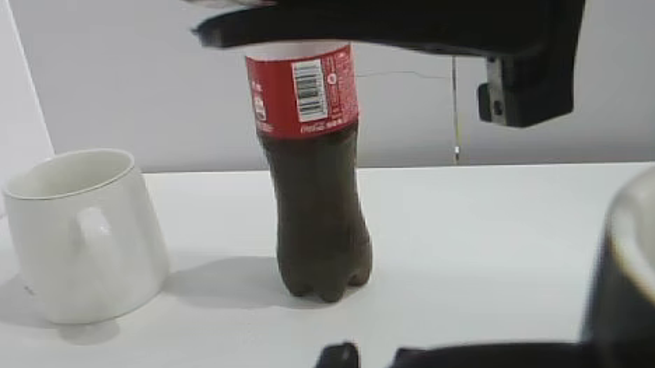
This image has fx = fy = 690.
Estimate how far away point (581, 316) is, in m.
0.397
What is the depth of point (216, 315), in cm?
43.3
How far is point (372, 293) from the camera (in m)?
0.440
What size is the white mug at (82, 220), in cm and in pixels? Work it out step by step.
Physical span ≈ 12.0 cm
Edge pixels: (65, 154), (108, 320)
Span in the image = √((108 − 65)² + (320 − 154)²) = 171 px
